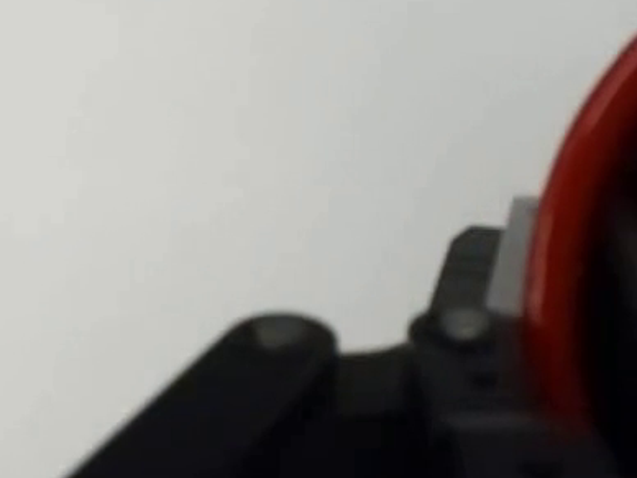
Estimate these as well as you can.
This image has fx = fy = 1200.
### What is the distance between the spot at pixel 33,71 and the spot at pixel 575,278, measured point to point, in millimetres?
217mm.

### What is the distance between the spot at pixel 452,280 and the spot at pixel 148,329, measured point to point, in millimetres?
170mm.

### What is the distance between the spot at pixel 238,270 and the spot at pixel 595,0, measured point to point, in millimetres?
110mm.

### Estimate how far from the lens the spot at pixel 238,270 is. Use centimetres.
30.7cm.

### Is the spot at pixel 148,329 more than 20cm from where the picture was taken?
Yes.

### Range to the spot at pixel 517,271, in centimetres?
14.5cm.

